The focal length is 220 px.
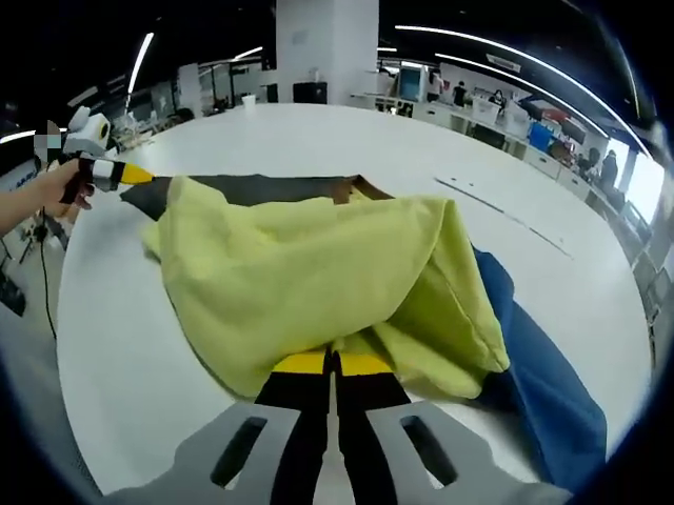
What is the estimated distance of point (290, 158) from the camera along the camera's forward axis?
1.190ft

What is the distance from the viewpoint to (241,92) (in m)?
4.386

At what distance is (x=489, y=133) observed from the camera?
2030 mm

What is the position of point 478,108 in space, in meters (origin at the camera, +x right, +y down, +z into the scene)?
(1.349, -1.340, 1.400)

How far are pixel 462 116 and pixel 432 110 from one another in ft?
1.006

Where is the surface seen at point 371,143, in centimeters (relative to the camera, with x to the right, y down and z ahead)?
(8.4, -23.9, 43.8)

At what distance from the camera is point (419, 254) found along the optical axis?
104mm

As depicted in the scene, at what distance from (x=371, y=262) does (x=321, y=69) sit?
2.947m

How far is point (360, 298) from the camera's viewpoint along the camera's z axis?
3.92 inches

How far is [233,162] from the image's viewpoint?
0.365 m

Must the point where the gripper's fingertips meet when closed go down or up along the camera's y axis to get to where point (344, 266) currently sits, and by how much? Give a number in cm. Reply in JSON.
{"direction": "up", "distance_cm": 4.9}

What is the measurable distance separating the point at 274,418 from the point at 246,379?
59 millimetres

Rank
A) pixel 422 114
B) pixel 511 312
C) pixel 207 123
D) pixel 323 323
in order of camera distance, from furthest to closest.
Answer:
pixel 422 114
pixel 207 123
pixel 511 312
pixel 323 323

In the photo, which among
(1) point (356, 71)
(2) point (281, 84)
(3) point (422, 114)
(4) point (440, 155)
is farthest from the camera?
(2) point (281, 84)

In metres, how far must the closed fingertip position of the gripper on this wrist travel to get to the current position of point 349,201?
0.164

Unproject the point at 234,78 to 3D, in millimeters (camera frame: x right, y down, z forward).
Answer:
(-2653, -4741, 4183)

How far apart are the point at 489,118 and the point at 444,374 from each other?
2297 millimetres

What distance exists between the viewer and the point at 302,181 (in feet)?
0.927

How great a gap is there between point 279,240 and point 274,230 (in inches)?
0.49

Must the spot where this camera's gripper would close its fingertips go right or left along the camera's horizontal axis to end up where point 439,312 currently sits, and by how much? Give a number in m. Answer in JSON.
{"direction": "right", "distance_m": 0.047}

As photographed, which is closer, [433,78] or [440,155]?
[440,155]

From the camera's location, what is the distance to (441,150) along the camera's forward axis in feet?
1.469

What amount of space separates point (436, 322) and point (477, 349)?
3.1 cm

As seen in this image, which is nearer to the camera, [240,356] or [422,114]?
[240,356]

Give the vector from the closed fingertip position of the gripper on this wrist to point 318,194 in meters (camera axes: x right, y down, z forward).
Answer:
(-0.028, -0.125, 0.127)

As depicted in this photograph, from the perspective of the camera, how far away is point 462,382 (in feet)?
0.327

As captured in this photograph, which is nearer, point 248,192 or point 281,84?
point 248,192
